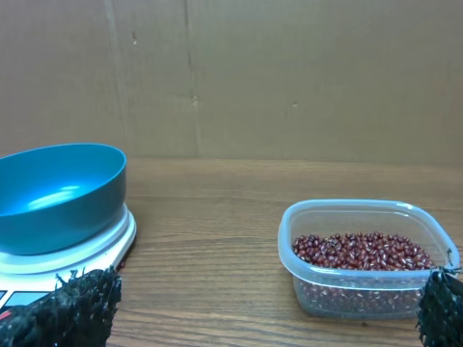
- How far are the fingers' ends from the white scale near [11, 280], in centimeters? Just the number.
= 34.2
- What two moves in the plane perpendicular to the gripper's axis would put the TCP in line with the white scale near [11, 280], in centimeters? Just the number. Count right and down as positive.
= [-26.0, 15.3]
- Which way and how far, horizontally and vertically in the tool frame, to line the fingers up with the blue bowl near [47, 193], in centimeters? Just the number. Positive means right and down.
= [-29.5, 12.2]
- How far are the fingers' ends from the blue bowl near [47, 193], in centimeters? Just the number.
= 42.6
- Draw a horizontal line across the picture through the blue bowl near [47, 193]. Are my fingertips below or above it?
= below
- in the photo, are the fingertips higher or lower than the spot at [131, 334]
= higher
